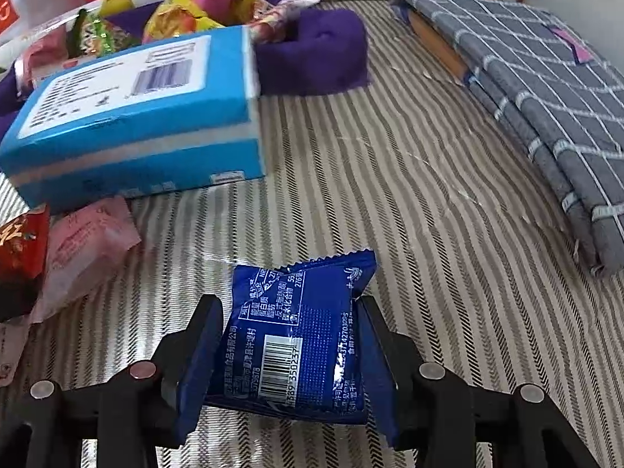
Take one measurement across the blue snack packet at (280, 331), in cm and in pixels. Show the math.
True size ≈ 4.1 cm
Opposite edges: (225, 328), (355, 336)
Size in pixels = √((355 - 225)² + (336 - 328)²) = 130 px
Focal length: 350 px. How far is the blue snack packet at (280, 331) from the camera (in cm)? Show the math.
Distance = focal length · true size / size in pixels = 350 · 4.1 / 130 = 11.0 cm
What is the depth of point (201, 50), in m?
0.173
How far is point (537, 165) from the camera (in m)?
0.171
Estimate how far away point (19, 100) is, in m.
0.275
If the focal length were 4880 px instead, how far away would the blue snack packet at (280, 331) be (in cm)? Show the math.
Distance = focal length · true size / size in pixels = 4880 · 4.1 / 130 = 153.9 cm
